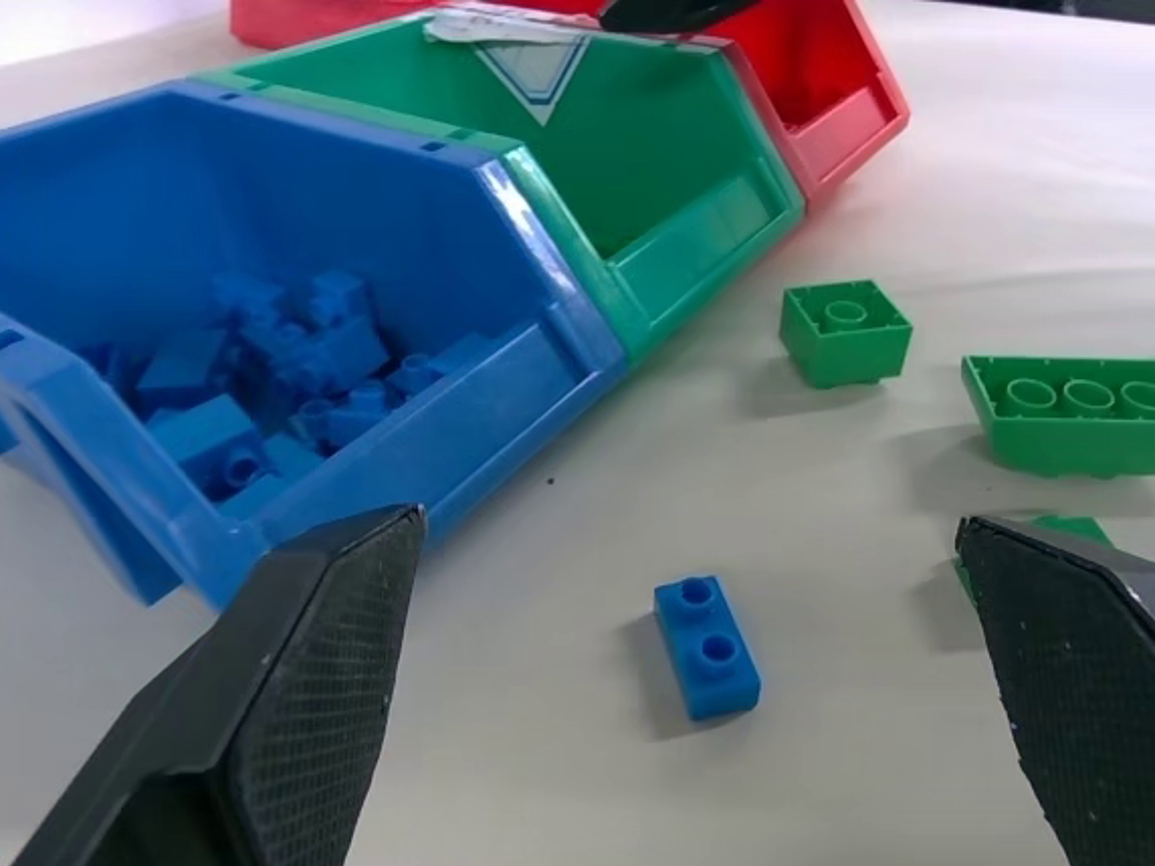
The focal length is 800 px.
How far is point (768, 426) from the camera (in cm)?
24.8
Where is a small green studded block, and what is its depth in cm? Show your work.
Pixel: (847, 334)
Edge pixels: (782, 340), (911, 327)
Apparent size = √((911 − 782)² + (340 − 327)²) = 130 px
Real size ≈ 4.2 cm
Depth = focal length × real size ÷ apparent size = 800 × 4.2 ÷ 130 = 25.8 cm
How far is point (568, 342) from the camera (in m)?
0.20
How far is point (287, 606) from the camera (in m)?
0.07
